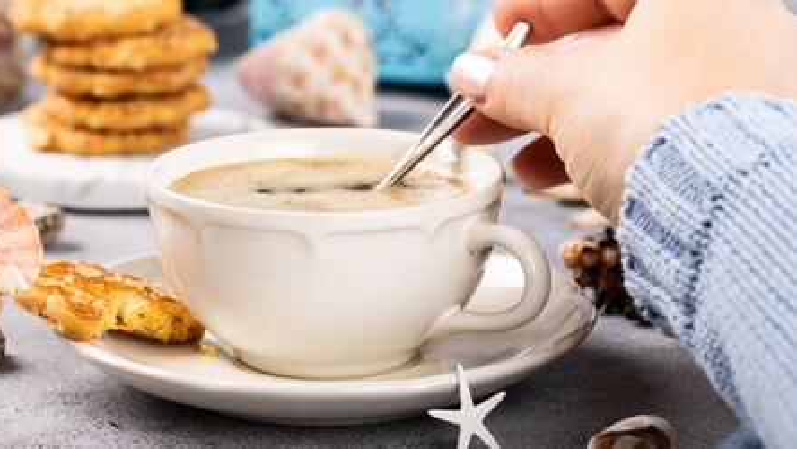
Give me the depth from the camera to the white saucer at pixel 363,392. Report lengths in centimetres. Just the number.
57.7
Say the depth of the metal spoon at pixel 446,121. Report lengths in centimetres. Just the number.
65.5
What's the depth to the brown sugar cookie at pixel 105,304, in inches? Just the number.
24.9
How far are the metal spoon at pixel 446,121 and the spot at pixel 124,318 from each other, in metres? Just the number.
0.117
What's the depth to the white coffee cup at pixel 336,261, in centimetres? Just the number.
59.1
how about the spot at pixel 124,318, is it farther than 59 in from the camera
no
